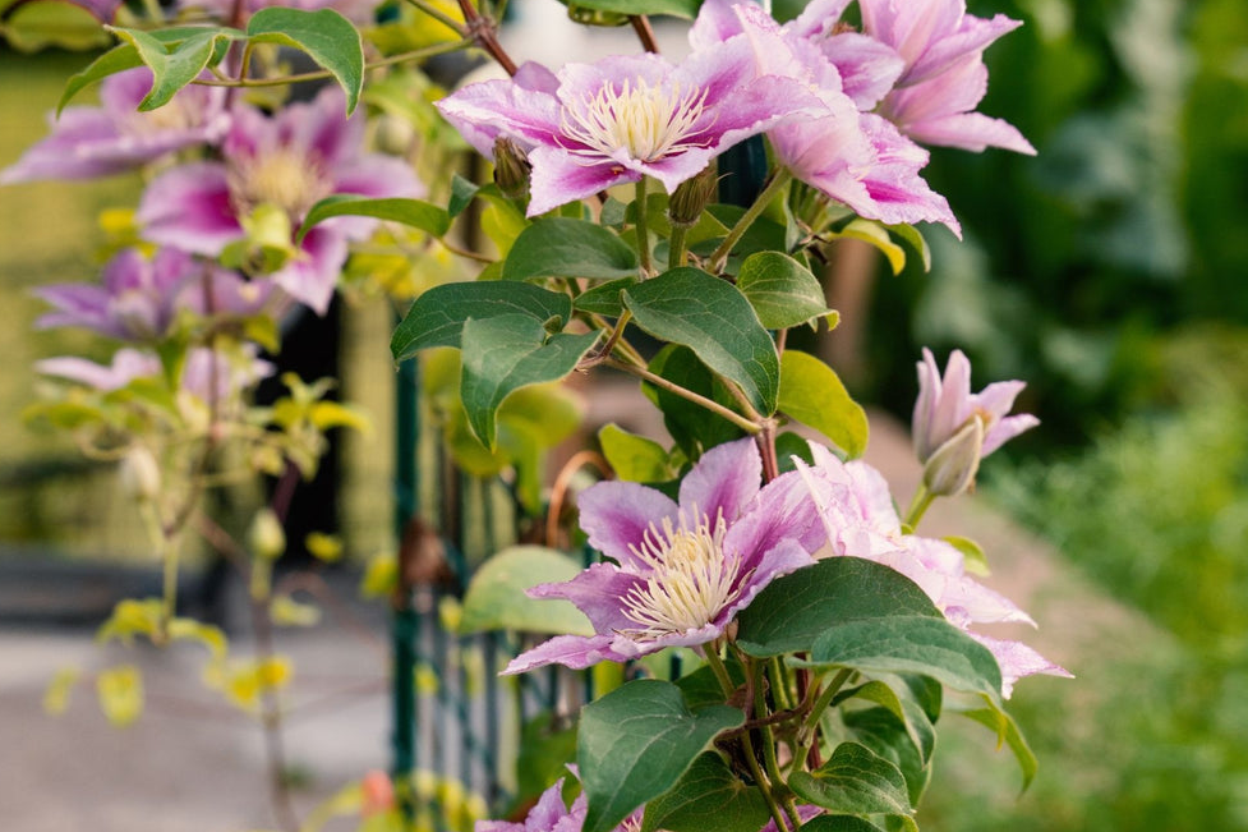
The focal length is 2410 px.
1. How far is the cream-colored stamen cluster at (x=636, y=119) from me, looking through this camera? A rough figure will do.
Around 76 centimeters.
2. Quick one: the flower stamen at (x=682, y=578) or the pink clematis flower at (x=620, y=119), which is bigger?
The pink clematis flower.
3. How much does the cream-colored stamen cluster at (x=636, y=119) measure along its longest side? A rough figure will do.
Estimated 4 centimeters.
4. If you stretched a string from the green leaf at (x=828, y=605) straight to the cream-colored stamen cluster at (x=636, y=119), how long would it be? A rough figure will do.
Around 16 centimeters, point to point.
